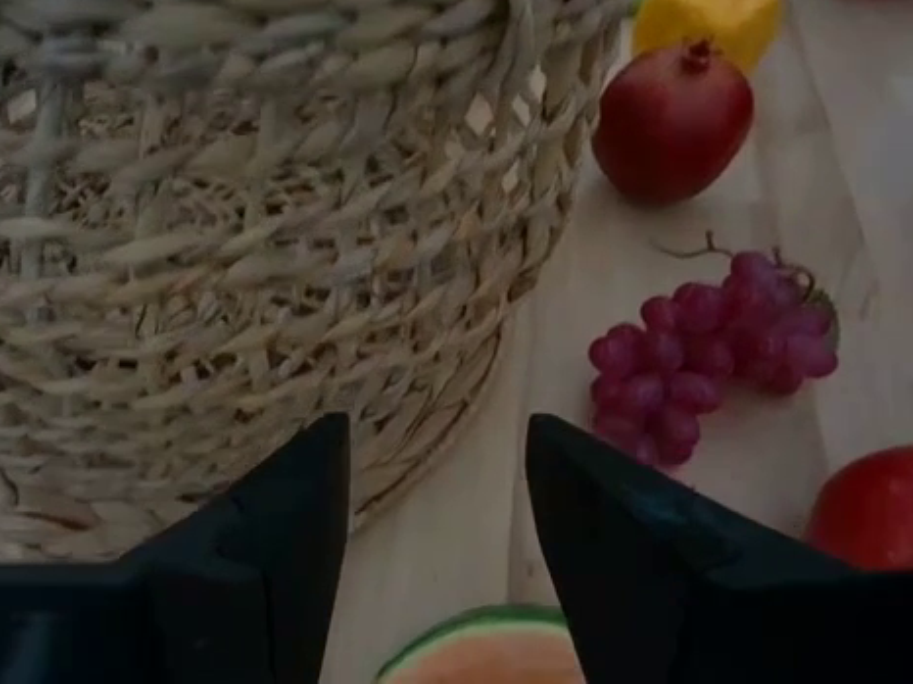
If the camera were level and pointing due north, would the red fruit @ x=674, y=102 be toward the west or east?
east
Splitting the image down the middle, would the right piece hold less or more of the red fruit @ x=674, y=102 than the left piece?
more
